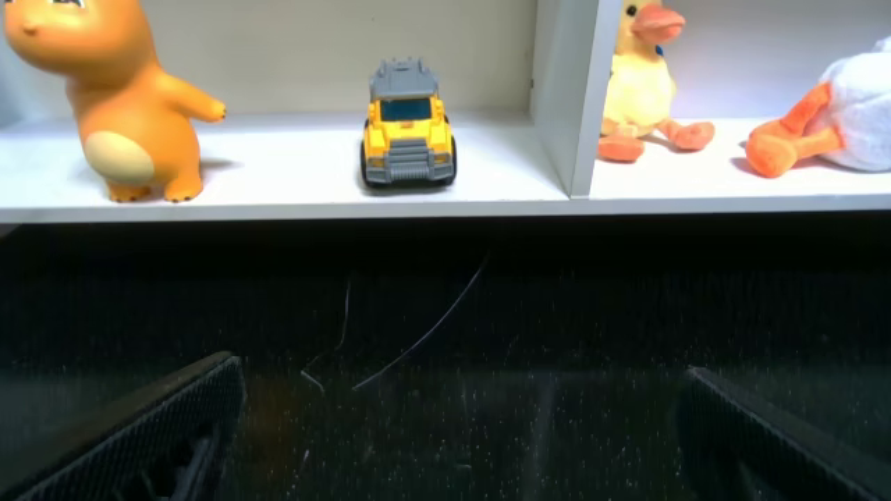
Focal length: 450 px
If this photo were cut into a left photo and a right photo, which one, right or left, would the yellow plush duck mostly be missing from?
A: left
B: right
A
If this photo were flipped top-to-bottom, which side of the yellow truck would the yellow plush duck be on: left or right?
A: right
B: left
A
